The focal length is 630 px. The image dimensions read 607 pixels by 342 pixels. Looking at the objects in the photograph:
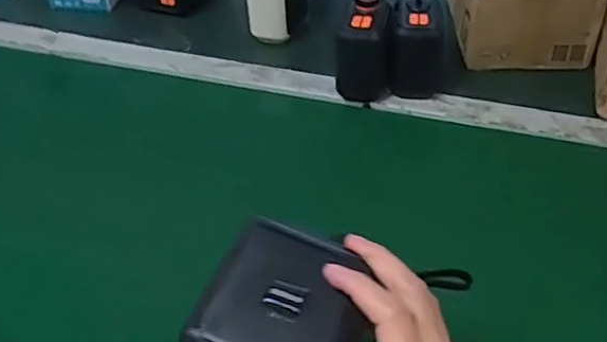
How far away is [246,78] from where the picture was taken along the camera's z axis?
0.757 metres

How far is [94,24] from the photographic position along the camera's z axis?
936mm

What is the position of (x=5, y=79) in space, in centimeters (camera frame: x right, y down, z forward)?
(-50.0, -15.4, 111.6)

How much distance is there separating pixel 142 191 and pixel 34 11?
37.9 centimetres

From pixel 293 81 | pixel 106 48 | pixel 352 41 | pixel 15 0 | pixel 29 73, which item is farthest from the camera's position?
pixel 29 73

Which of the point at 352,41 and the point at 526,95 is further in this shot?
the point at 526,95

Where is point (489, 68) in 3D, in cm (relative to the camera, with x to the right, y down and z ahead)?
(22.6, -12.5, 74.2)

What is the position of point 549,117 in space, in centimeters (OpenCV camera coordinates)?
(27.3, -6.0, 67.3)

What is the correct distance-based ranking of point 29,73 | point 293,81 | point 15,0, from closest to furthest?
point 293,81 < point 15,0 < point 29,73

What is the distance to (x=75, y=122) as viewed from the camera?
116.0cm

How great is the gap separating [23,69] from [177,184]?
0.323 m

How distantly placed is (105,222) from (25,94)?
26.2 cm

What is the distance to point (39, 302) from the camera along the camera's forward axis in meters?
1.172

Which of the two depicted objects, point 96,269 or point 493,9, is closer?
point 493,9

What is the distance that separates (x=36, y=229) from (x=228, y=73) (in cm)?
62.1

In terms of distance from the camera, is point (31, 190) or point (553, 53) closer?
point (553, 53)

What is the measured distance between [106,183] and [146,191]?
72mm

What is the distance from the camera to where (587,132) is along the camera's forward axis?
651 mm

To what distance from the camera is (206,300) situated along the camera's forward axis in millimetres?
348

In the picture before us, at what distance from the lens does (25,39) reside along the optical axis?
0.857m

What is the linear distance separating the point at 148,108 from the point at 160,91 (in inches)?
1.55

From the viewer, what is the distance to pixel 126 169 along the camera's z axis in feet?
3.907

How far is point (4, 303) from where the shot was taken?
45.38 inches
